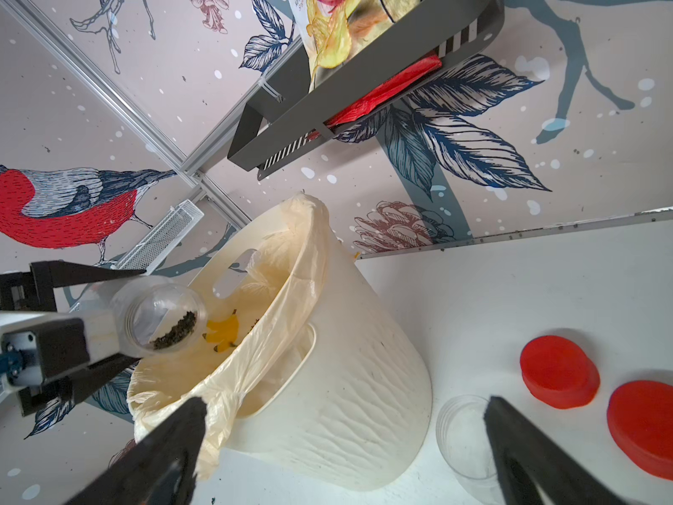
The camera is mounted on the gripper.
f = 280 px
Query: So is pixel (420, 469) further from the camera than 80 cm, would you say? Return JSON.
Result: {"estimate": false}
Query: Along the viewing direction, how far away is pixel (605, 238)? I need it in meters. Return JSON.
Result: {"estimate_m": 0.389}
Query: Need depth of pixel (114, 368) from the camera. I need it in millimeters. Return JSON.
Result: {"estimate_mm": 265}
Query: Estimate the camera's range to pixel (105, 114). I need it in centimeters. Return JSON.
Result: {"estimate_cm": 71.0}
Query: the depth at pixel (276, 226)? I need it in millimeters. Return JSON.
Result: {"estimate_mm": 415}
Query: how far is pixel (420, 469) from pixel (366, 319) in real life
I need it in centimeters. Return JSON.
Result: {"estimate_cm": 20.9}
